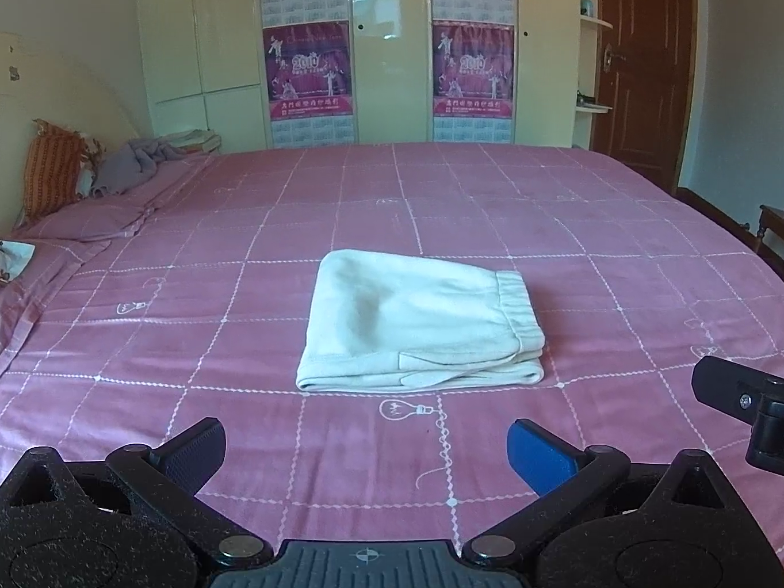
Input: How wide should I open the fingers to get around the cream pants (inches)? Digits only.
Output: 11.5
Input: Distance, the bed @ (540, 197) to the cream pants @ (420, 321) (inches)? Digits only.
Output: 24.2
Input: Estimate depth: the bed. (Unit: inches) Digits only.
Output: 37.6
